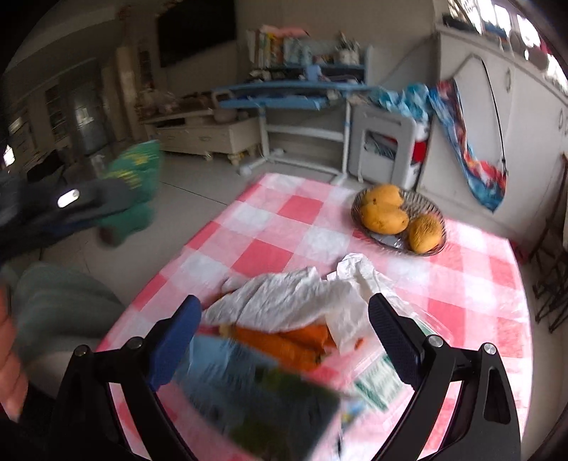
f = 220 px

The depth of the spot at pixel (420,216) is 10.0 in.
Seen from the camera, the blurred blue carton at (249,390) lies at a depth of 4.0 in.
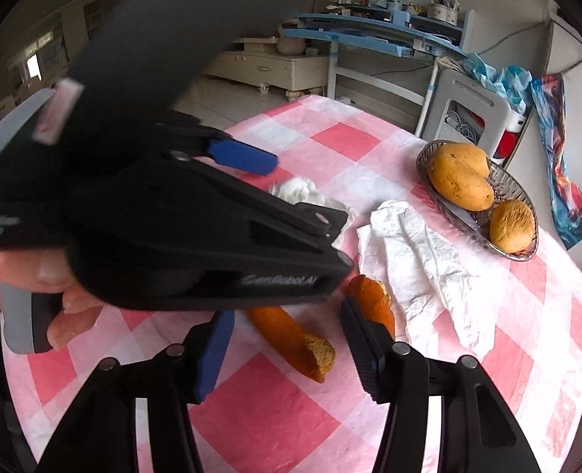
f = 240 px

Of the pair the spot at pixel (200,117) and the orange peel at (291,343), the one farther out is the spot at pixel (200,117).
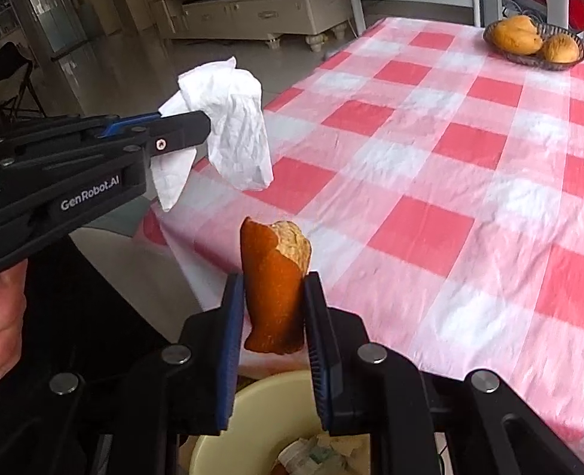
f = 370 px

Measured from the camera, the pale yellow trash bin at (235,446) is 14.5 in away.
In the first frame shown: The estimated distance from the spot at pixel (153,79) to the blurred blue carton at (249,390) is 124.5 in.
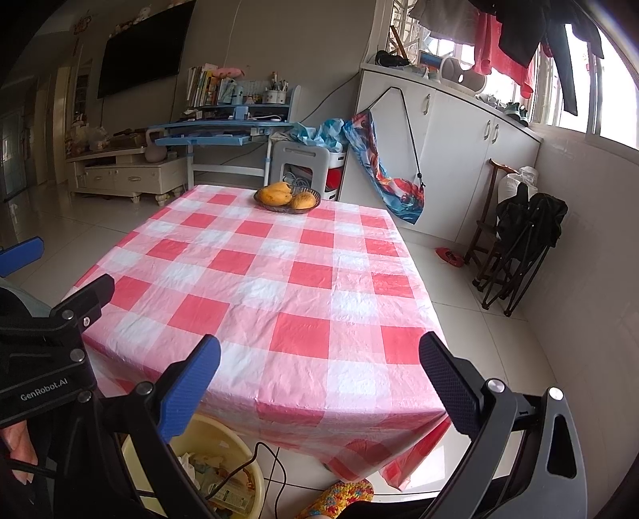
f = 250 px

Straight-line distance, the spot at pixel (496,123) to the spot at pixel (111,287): 65.2 in.
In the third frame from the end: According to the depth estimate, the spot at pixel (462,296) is 5.0 in from the camera.
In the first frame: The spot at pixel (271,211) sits 12.5 in from the camera.
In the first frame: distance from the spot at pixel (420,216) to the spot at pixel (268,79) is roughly 52.7 in
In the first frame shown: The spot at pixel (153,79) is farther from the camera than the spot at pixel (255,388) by 68.3 in.
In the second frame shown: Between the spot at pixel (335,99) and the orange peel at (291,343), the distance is 60.8 in.
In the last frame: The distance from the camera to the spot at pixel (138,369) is 6.7 in.
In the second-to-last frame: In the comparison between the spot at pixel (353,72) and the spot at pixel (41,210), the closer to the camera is the spot at pixel (41,210).
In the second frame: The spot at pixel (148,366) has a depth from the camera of 2.3 in.
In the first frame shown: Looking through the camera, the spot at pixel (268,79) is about 44.1 in away.
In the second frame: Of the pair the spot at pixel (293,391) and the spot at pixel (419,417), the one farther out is the spot at pixel (293,391).
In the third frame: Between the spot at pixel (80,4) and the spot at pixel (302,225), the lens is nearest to the spot at pixel (302,225).
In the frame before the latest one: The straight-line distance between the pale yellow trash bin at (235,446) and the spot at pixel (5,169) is 14.9 in.
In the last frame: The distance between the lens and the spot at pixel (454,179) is 47.0 in.
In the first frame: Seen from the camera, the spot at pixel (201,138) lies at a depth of 57.3 in.
